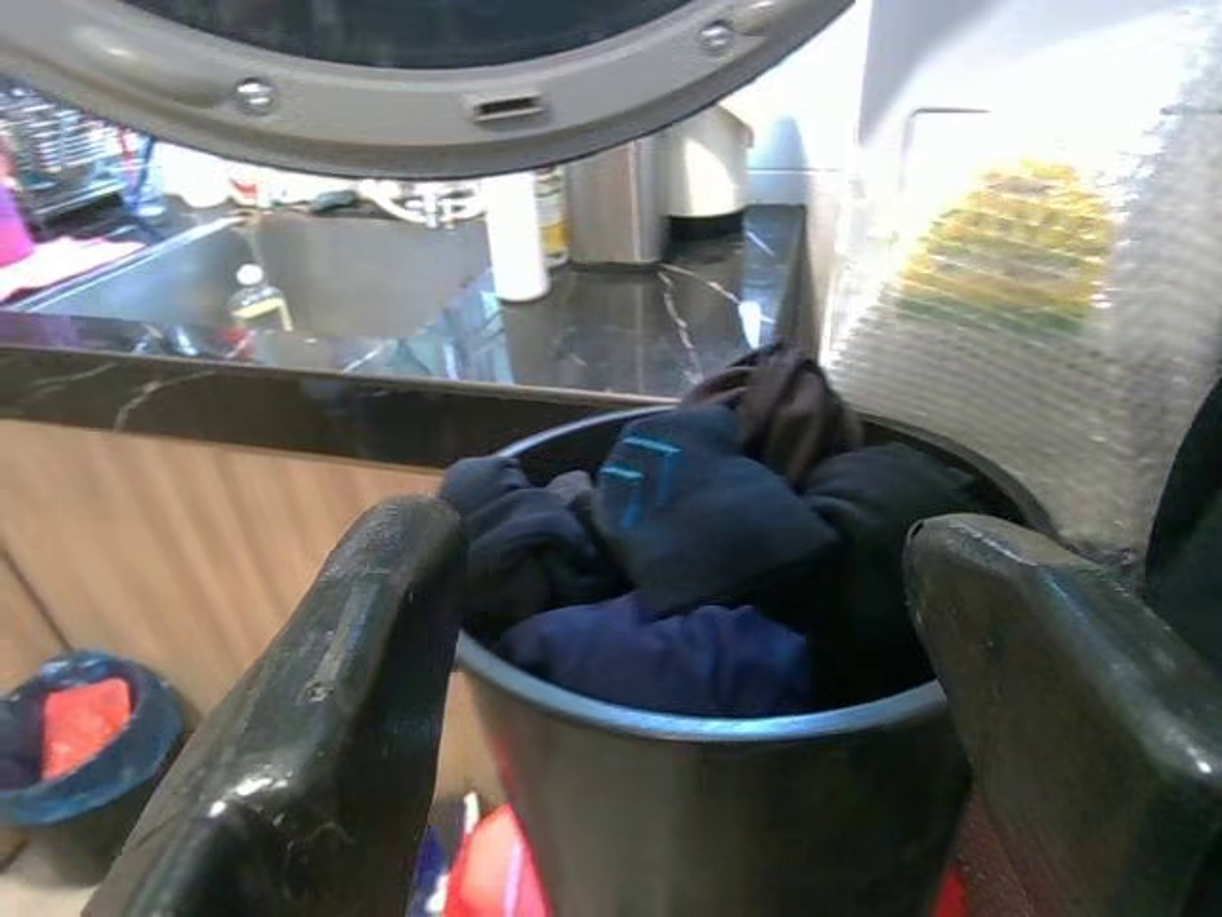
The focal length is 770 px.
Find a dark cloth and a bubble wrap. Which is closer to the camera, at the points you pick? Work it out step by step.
Dark cloth: pixel (707, 660), depth ≈ 24.8 cm
Bubble wrap: pixel (1041, 329), depth ≈ 33.2 cm
Depths: 24.8 < 33.2
Closer: dark cloth
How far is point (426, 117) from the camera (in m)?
0.202
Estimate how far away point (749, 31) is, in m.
0.220
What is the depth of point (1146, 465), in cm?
35.2
